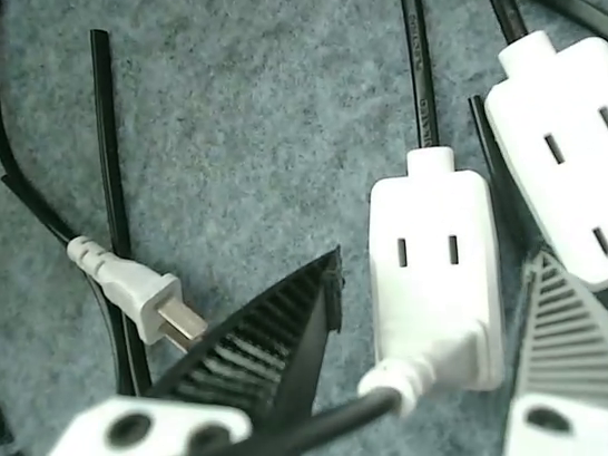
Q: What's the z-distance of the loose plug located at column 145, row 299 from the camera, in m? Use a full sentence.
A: Along the camera's viewing axis, the loose plug located at column 145, row 299 is 0.137 m out.
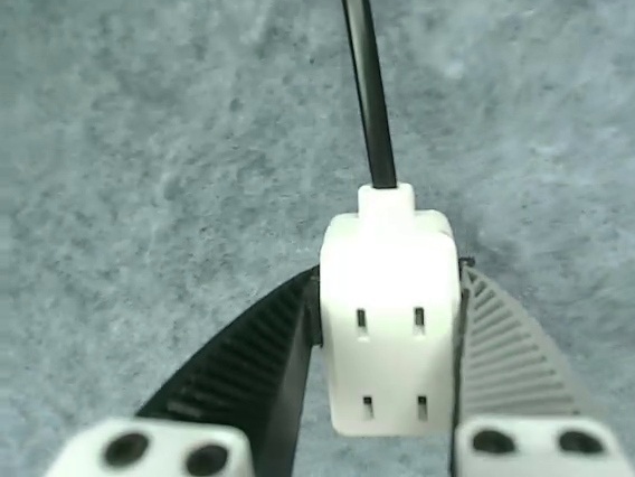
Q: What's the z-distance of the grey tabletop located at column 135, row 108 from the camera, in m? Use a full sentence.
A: Along the camera's viewing axis, the grey tabletop located at column 135, row 108 is 0.122 m out.
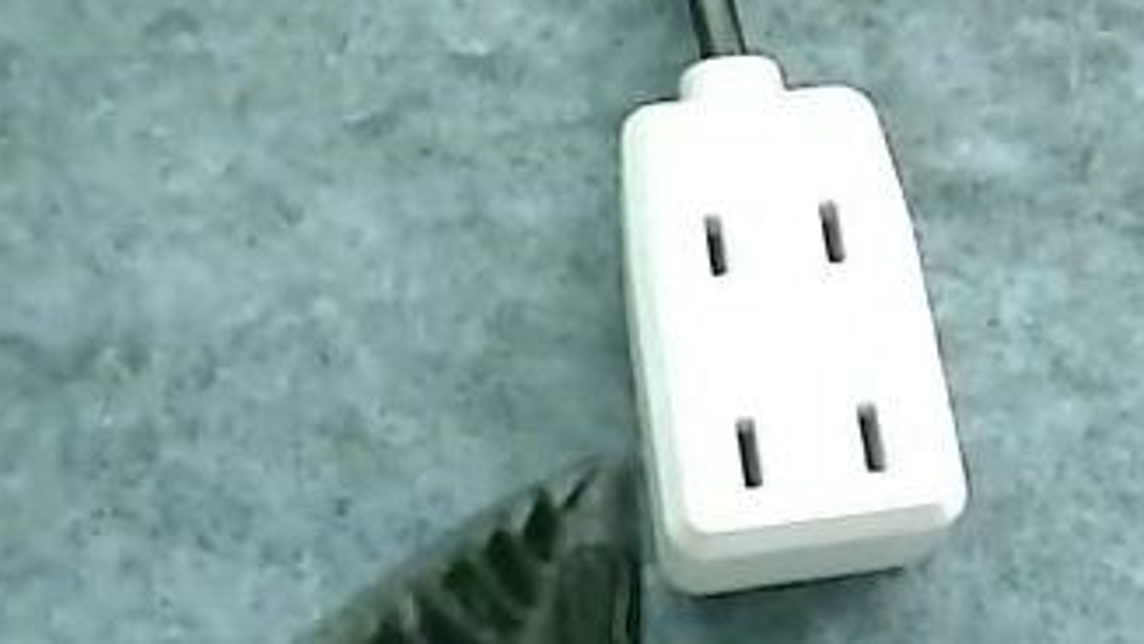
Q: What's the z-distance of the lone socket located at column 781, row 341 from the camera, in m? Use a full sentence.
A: Along the camera's viewing axis, the lone socket located at column 781, row 341 is 0.156 m out.
